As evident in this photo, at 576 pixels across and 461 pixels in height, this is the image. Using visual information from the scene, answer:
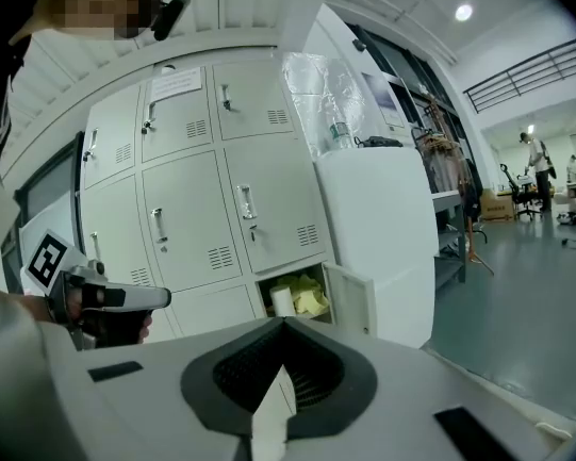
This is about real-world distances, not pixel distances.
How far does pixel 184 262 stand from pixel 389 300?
748 millimetres

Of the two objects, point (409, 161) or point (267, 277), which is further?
point (409, 161)

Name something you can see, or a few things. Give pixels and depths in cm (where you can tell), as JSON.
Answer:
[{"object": "top locker door", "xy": [179, 121], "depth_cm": 45.2}, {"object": "white paper sheet", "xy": [177, 81]}]

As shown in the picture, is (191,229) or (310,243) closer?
(191,229)

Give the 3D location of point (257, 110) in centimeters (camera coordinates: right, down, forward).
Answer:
(-11.3, -44.7, 51.8)

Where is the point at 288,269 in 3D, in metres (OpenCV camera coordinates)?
(0.000, 0.130, 0.519)

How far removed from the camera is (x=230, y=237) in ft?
1.58

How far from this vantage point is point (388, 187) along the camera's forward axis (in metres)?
0.54

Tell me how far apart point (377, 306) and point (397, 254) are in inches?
8.40

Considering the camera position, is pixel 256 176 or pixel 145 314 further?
pixel 256 176

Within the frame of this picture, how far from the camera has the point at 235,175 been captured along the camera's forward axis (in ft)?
1.61

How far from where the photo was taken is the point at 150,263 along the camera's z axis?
41.7 cm

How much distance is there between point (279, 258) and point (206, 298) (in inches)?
10.75

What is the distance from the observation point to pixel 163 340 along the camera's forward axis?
400 millimetres

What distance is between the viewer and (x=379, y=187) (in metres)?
0.54

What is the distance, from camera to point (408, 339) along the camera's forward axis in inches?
22.12

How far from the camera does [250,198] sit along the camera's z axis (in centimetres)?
49.1

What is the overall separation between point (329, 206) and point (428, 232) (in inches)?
19.39
